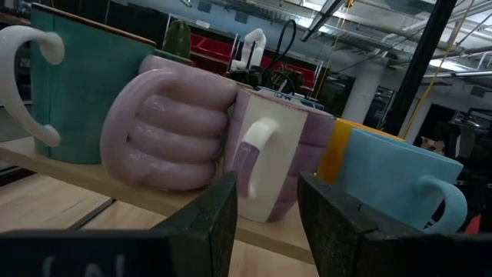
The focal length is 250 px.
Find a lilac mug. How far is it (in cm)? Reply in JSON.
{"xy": [280, 130], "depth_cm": 17.9}
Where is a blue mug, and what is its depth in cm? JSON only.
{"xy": [398, 176], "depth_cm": 18.7}
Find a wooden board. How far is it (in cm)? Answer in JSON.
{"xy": [279, 237], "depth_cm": 20.1}
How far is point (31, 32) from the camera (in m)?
0.163
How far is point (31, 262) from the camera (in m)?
0.034
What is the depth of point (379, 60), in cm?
429.9
